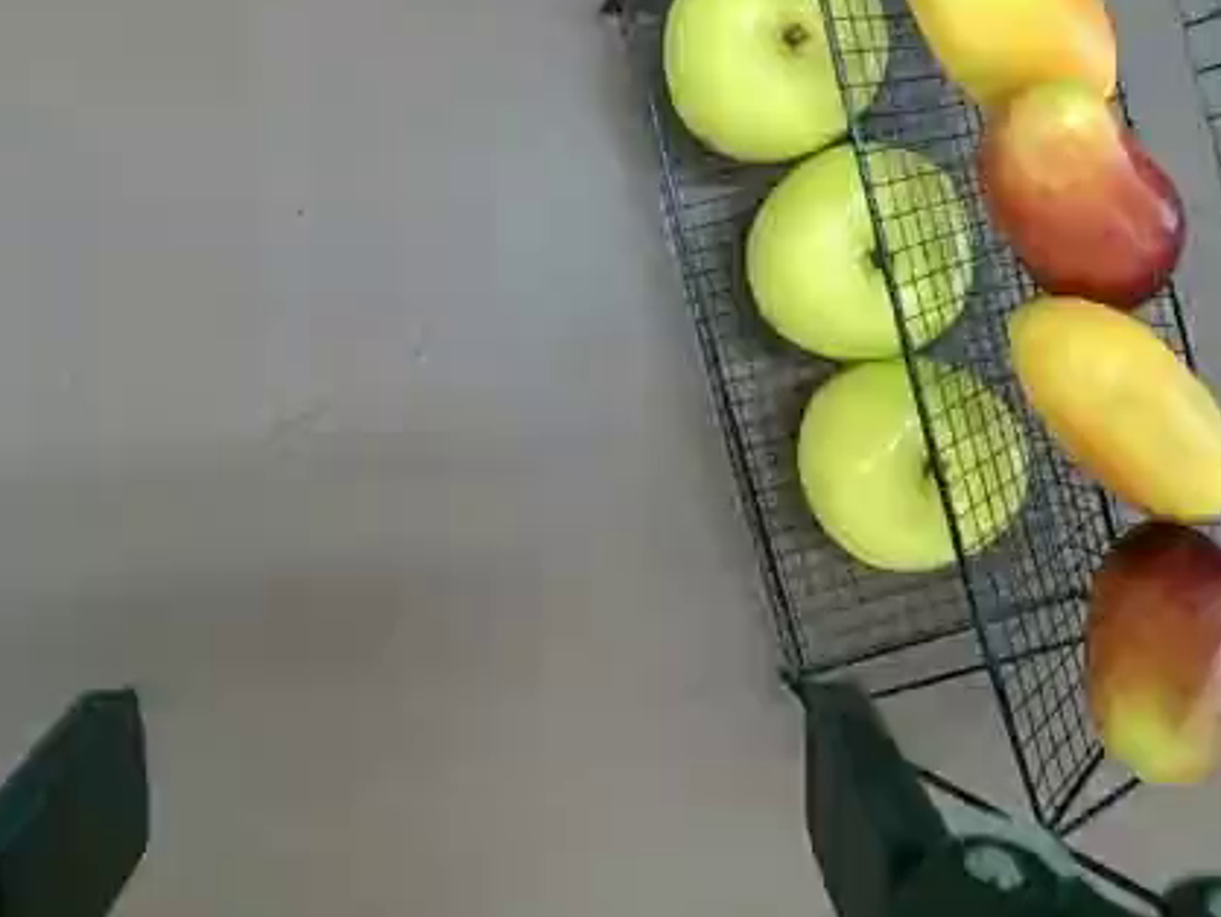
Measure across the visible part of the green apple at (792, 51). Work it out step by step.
Actual size ≈ 10.9 cm
Endpoints: (664, 51), (886, 51)
Size in pixels = 886 - 664 = 222 px
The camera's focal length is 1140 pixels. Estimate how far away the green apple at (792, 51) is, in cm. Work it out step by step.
Distance from the camera = focal length * actual size / size in pixels = 1140 * 10.9 / 222 = 56.0 cm
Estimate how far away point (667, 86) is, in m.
0.641
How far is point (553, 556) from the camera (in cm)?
63.6
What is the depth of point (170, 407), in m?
0.625
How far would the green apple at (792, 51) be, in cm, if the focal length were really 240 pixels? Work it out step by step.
Distance from the camera = focal length * actual size / size in pixels = 240 * 10.9 / 222 = 11.8 cm
